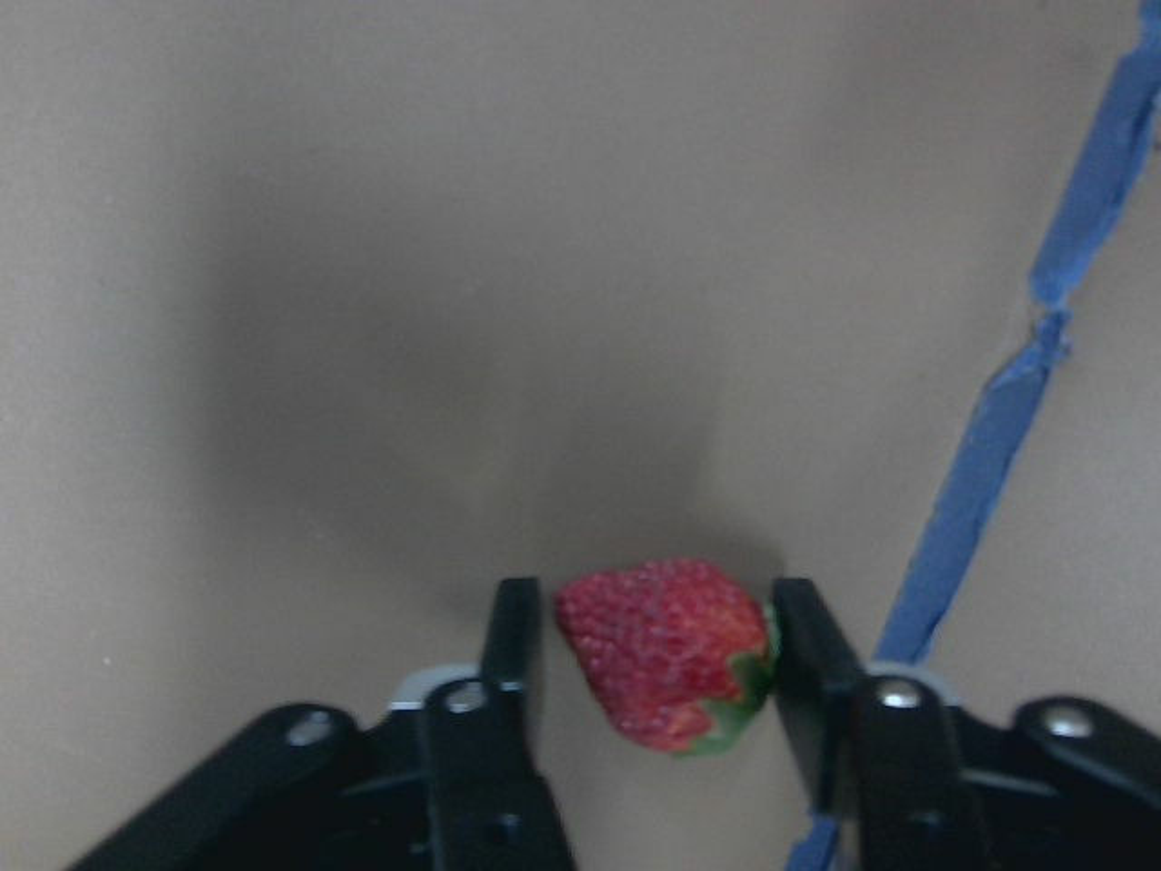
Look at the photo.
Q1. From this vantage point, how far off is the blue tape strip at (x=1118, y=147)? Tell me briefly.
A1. Roughly 0.126 m.

